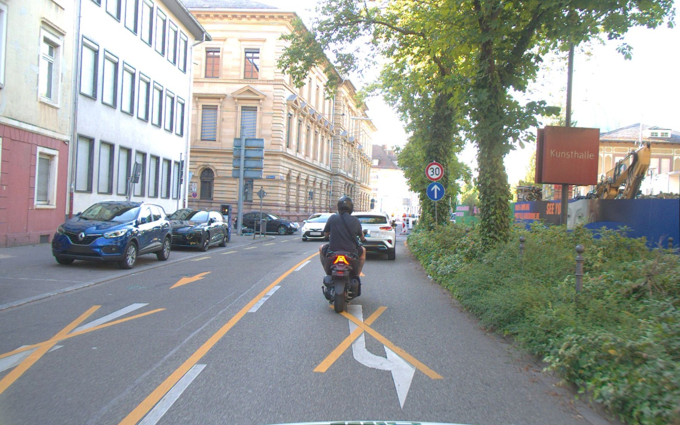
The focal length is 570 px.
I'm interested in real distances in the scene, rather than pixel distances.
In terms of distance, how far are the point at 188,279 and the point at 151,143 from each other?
1724 cm

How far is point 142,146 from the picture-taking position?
88.7 ft

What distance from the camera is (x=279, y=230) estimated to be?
36.6 metres

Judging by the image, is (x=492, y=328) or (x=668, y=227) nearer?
(x=492, y=328)

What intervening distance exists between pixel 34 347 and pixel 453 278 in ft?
20.8

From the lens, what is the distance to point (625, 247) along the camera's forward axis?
39.9 ft

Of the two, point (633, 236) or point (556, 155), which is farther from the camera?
point (556, 155)

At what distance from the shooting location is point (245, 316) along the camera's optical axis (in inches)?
325

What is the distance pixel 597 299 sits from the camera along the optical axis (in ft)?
21.2

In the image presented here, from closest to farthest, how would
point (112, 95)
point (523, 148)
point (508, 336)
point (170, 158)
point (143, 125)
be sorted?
point (508, 336), point (523, 148), point (112, 95), point (143, 125), point (170, 158)

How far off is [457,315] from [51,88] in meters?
16.8

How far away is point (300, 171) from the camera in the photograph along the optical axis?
5224cm

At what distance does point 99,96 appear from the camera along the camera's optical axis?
22.4 m

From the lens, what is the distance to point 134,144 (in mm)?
26081

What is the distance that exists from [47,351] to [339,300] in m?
3.74

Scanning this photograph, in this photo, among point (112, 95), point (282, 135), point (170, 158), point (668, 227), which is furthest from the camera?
point (282, 135)

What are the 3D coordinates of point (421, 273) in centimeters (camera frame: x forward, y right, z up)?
(1447, 192, -155)

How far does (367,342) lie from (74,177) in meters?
17.3

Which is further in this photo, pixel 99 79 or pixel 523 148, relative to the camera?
pixel 99 79

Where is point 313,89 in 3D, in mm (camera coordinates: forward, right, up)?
(56883, -3135, 11307)

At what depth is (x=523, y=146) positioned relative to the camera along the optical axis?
11745 mm

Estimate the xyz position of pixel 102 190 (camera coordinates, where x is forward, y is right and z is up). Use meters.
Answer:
(23.37, -9.95, 0.73)

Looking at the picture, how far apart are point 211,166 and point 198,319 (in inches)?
1558
